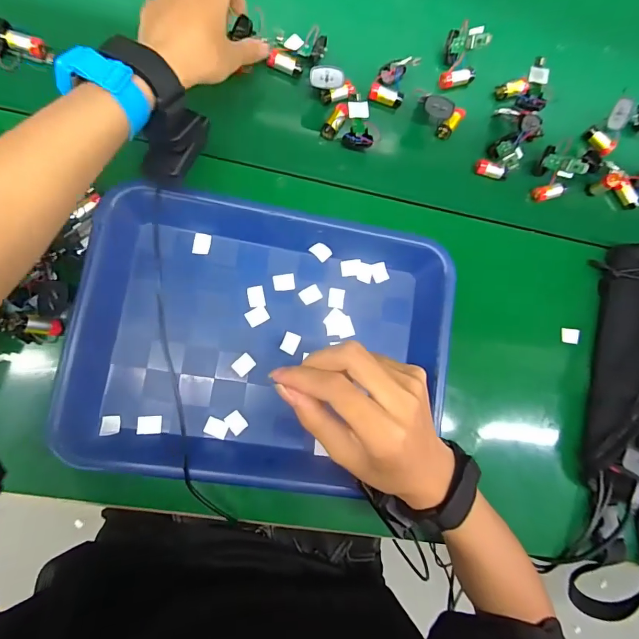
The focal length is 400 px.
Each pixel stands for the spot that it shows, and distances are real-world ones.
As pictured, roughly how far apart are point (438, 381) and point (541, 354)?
0.495 feet

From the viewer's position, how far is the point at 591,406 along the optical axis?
437mm

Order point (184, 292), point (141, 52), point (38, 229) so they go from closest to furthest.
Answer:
point (38, 229) < point (141, 52) < point (184, 292)

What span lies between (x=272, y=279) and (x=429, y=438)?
0.215 metres

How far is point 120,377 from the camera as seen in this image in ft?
1.212

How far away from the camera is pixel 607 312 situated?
45.3 centimetres

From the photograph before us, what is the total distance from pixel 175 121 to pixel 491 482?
458 mm

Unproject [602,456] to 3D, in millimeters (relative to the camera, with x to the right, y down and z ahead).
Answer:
(286, 139, 409)

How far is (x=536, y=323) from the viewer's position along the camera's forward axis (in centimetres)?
45.7

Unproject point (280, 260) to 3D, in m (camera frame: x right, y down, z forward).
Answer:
(-0.040, -0.059, 0.409)

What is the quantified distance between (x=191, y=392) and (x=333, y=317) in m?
0.154

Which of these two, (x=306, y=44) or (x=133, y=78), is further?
(x=306, y=44)

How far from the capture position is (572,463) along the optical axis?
0.442m

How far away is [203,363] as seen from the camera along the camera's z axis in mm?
384

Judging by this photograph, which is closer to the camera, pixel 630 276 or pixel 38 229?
pixel 38 229

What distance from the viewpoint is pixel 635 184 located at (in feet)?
1.610

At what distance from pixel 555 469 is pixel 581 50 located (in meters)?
0.513

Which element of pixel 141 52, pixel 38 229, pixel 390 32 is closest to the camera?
pixel 38 229

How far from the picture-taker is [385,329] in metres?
0.420

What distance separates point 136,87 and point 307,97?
23.4cm

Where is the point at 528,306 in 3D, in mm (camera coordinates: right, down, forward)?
(238, -15, 460)

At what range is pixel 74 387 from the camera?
1.125ft

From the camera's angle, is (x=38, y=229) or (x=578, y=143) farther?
(x=578, y=143)
